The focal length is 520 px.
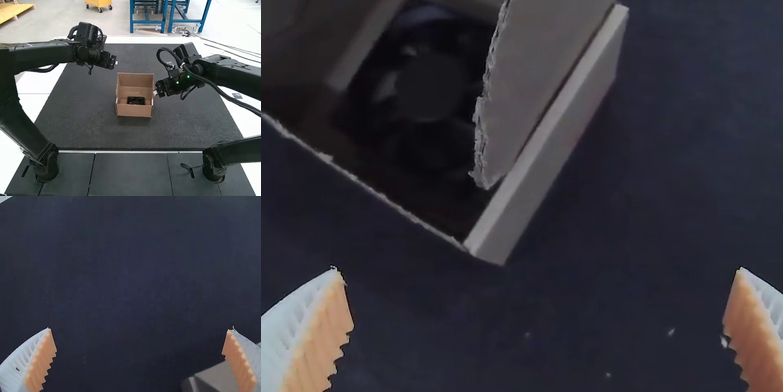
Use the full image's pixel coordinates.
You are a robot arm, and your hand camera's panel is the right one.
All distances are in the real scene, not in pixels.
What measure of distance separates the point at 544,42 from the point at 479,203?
13.7 cm

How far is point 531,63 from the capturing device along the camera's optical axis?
15.4 cm

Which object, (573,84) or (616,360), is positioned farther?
(616,360)

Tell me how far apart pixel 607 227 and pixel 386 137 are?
13.9 centimetres

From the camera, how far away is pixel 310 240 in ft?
0.994

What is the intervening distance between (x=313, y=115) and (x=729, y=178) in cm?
26.8

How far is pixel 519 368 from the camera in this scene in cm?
27.7

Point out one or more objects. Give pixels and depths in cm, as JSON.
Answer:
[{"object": "fan", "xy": [417, 100], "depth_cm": 27.6}]

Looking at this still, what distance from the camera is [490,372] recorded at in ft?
0.911

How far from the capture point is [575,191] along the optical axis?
0.294m

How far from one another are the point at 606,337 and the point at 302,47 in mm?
248

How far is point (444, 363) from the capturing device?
0.922ft

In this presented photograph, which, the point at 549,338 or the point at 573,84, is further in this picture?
the point at 549,338

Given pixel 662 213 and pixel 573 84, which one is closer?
pixel 573 84

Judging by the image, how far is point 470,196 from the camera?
0.926 ft

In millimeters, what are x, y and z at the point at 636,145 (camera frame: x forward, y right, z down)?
(296, 67, -30)

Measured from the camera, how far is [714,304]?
10.77 inches

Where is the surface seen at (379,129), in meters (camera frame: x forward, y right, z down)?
(0.295, -0.084, -0.039)
